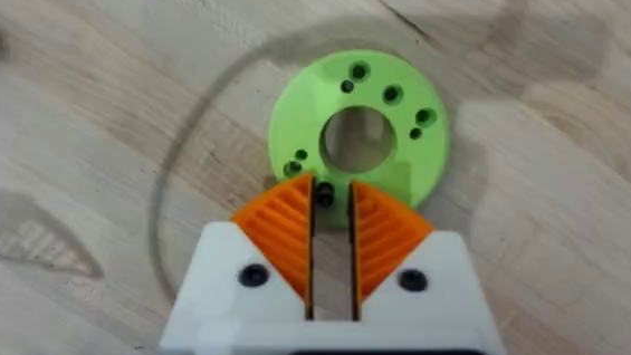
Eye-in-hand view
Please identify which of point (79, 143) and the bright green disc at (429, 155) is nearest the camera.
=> The bright green disc at (429, 155).
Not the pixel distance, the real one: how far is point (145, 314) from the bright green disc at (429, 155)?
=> 0.193 m.
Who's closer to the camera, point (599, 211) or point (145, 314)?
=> Point (599, 211).
